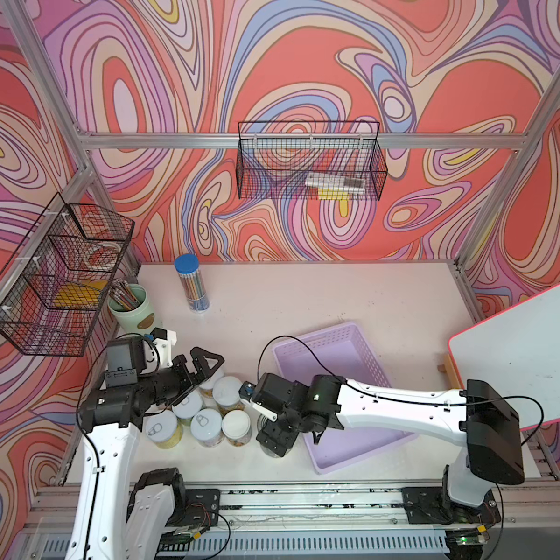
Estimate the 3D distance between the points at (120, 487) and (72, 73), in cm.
88.8
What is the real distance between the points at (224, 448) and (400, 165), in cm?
90.5
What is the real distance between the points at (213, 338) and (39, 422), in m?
0.502
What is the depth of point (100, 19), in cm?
72.2
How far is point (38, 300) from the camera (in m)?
0.731
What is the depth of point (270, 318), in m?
1.072
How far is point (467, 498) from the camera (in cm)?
60.8
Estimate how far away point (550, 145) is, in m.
0.858
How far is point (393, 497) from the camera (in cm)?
79.1
